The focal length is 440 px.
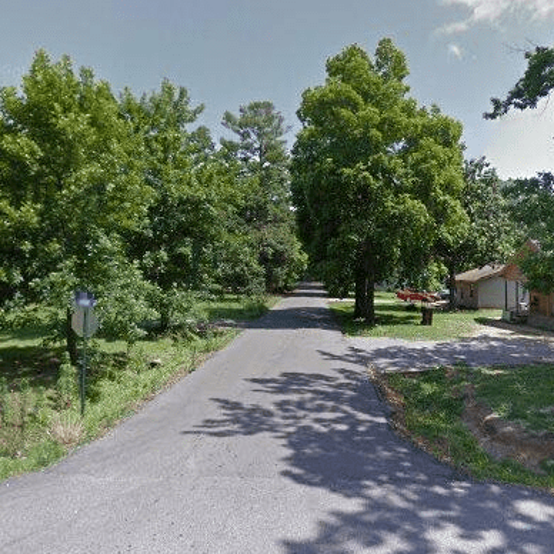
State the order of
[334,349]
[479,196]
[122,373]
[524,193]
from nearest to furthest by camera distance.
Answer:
[524,193]
[122,373]
[334,349]
[479,196]

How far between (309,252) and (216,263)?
891 cm

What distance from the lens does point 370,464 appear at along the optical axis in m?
6.45

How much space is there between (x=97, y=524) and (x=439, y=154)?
22185 millimetres

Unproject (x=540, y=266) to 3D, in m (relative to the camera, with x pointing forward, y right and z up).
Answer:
(9.53, 6.22, 0.26)

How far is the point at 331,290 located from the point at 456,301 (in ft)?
48.3

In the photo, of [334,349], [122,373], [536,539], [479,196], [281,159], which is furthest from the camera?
[281,159]

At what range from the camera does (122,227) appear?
12.5 m

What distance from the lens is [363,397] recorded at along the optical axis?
10049 millimetres

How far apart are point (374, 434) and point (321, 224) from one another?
17952 millimetres

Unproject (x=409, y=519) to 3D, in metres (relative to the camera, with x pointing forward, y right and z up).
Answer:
(4.91, 1.54, -2.77)

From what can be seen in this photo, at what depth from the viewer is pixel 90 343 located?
53.5 ft

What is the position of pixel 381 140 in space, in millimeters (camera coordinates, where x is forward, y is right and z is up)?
(22422, 5631, 7202)

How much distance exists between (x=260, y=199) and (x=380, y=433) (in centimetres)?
3681

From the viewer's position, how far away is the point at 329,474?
6.19 m

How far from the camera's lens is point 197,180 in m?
17.9

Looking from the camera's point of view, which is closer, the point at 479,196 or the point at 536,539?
the point at 536,539

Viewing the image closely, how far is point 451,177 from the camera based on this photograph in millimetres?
23063

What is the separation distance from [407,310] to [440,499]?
1048 inches

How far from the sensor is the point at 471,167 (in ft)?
102

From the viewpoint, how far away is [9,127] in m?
11.6

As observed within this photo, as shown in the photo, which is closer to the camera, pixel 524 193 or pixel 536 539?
pixel 536 539

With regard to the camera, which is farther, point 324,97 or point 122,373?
point 324,97
